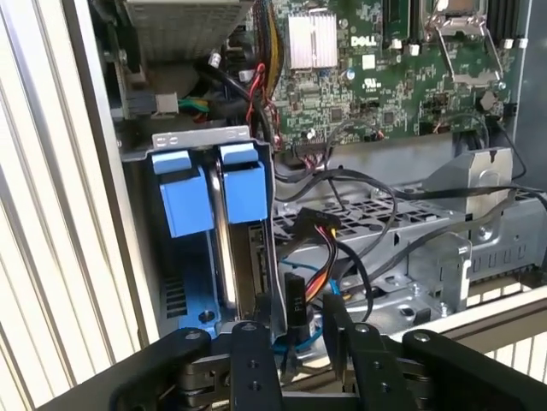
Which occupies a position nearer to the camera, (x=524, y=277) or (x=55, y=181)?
(x=55, y=181)

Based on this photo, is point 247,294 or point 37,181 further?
point 37,181

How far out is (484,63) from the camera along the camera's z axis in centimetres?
35.6

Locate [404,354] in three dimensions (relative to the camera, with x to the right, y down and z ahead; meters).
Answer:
(0.041, 0.046, 0.107)

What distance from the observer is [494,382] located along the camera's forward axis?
0.279 ft

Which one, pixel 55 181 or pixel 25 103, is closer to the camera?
pixel 25 103

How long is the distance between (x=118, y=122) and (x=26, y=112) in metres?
0.18

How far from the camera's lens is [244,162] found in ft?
0.55

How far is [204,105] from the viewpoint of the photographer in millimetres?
224

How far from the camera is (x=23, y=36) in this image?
251 mm

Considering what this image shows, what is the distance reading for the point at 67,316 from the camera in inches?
12.29

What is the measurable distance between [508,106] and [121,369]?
450 mm

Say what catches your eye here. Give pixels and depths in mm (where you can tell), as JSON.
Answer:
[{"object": "black cable connector", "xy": [292, 321]}, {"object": "motherboard", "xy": [385, 95], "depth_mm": 331}, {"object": "disk", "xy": [226, 248], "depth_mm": 179}]

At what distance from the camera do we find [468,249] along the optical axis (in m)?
0.22

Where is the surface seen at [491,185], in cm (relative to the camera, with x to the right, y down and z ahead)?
(18.9, -2.1, 29.0)

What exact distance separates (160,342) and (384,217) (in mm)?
240

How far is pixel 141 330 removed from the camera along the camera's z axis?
0.521 ft

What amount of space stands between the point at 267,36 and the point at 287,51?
0.07 m
